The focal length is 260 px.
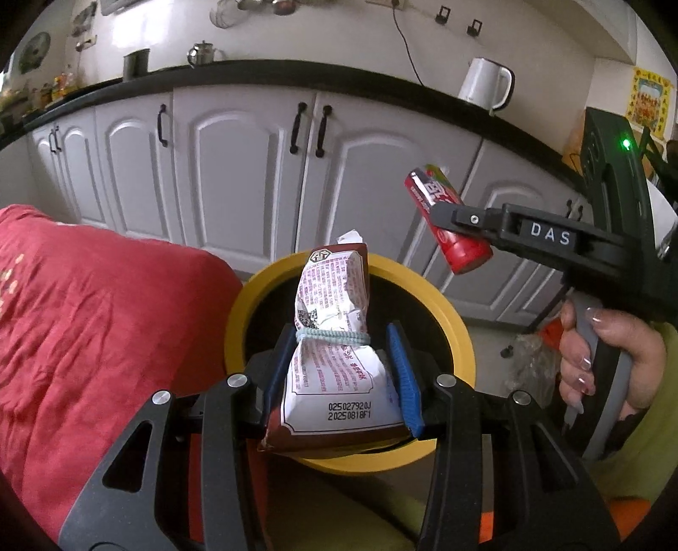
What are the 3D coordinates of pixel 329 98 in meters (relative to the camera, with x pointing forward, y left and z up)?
(0.485, 0.020, 0.374)

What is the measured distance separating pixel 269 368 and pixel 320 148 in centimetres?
55.6

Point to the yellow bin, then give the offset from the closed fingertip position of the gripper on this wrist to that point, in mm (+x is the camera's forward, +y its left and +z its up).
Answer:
[459, 335], offset (153, -145, -44)

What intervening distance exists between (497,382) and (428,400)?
1.010 metres

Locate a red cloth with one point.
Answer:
[97, 322]

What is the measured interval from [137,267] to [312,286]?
0.189m

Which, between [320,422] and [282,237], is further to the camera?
[282,237]

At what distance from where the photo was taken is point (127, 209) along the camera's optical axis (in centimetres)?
72.1

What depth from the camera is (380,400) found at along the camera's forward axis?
82 mm

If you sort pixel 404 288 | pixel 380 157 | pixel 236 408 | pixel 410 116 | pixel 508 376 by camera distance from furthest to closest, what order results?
1. pixel 508 376
2. pixel 380 157
3. pixel 410 116
4. pixel 404 288
5. pixel 236 408

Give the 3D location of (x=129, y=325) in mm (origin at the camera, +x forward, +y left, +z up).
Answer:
(148, 159, -43)

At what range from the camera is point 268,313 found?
29.9 cm

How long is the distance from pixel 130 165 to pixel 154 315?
79.9cm

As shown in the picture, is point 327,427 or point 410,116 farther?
point 410,116

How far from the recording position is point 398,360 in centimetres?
9.6

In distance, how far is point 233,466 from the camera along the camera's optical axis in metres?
0.045

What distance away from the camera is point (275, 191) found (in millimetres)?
654

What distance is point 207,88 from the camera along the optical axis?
0.467m

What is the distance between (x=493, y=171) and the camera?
54.0 cm

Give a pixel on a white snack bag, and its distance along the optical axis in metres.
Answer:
[340,388], 0.080 metres
